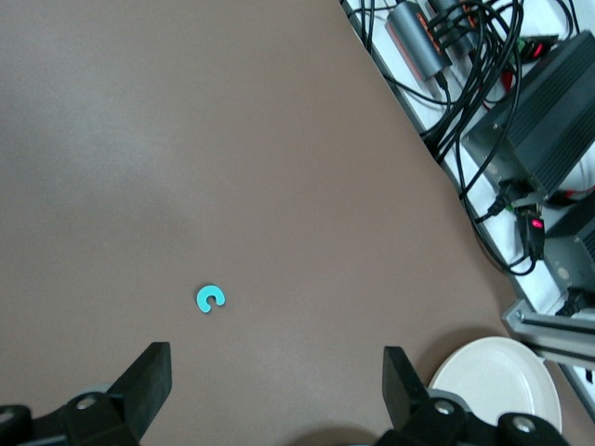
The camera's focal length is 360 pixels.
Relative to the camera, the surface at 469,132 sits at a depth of 46.9 cm.
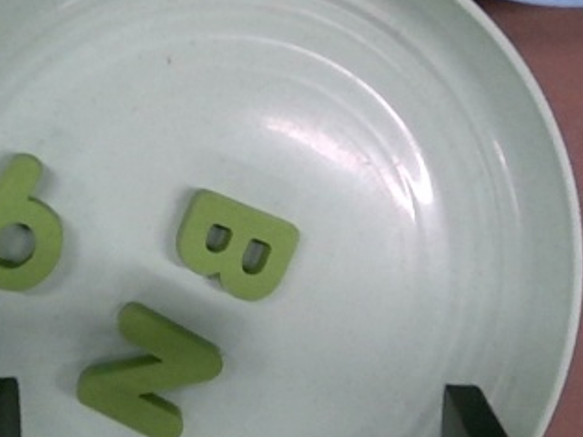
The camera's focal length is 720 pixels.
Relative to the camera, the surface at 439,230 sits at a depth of 22.0 cm.
